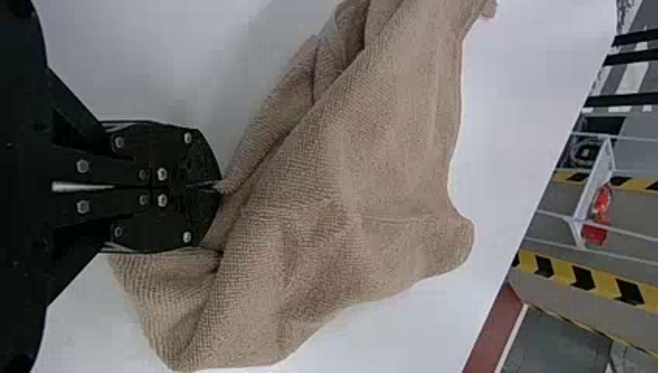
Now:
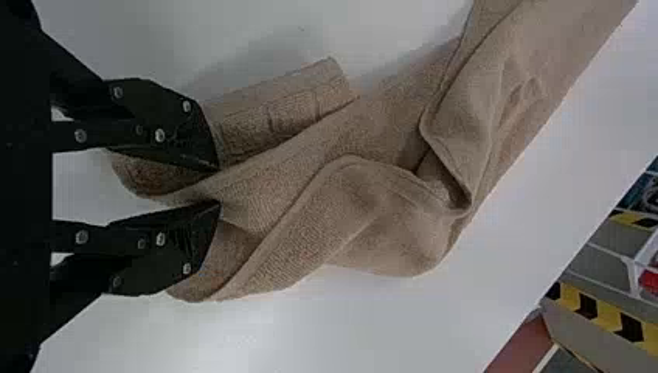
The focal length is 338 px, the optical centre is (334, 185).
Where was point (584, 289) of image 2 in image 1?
[539, 251]
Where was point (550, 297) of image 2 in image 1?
[511, 265]
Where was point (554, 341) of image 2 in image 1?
[523, 301]
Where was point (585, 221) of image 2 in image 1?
[512, 232]
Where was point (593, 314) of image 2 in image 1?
[550, 272]
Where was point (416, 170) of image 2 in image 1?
moved
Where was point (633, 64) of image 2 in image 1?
[523, 77]
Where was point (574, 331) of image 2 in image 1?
[538, 291]
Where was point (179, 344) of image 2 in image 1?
out of view
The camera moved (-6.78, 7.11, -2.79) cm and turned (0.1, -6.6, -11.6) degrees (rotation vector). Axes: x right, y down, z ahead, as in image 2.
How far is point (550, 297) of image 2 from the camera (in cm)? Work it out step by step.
Same point in image 1: (511, 265)
Lens distortion: small
With the camera's turn undone = (511, 265) rotated by (-0.1, 6.6, 11.6) degrees = (542, 311)
Disparity in y = 311 − 297 = 14 px
Pixels from centre = 311 − 185 = 126 px
Depth = (focal length × move down − pixels from centre × move ahead) ÷ disparity = (338 × 7.11 − 126 × (-2.79)) ÷ 14 = (2403.18 − (-351.54)) ÷ 14 = 2754.72 ÷ 14 = 196.8 cm
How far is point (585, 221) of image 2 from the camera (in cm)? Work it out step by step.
Same point in image 1: (512, 232)
Lens distortion: small
With the camera's turn undone = (512, 232) rotated by (-0.1, 6.6, 11.6) degrees = (550, 277)
Disparity in y = 277 − 221 = 56 px
Pixels from centre = 277 − 185 = 92 px
Depth = (focal length × move down − pixels from centre × move ahead) ÷ disparity = (338 × 7.11 − 92 × (-2.79)) ÷ 56 = (2403.18 − (-256.68)) ÷ 56 = 2659.86 ÷ 56 = 47.5 cm
